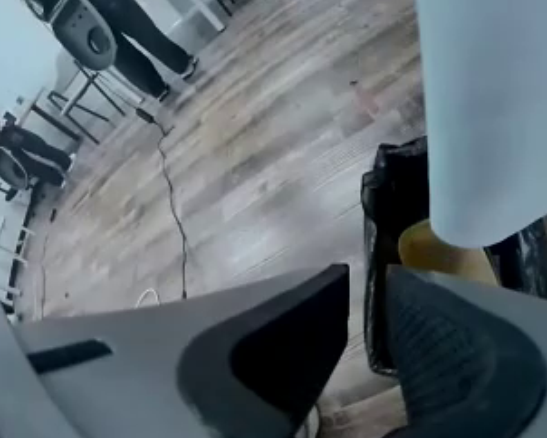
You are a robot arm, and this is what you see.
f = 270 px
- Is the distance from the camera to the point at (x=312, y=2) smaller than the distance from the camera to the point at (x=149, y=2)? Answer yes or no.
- yes
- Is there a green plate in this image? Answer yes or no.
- no
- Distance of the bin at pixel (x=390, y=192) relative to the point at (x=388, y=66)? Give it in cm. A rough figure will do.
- approx 62 centimetres
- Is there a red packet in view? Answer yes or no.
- no
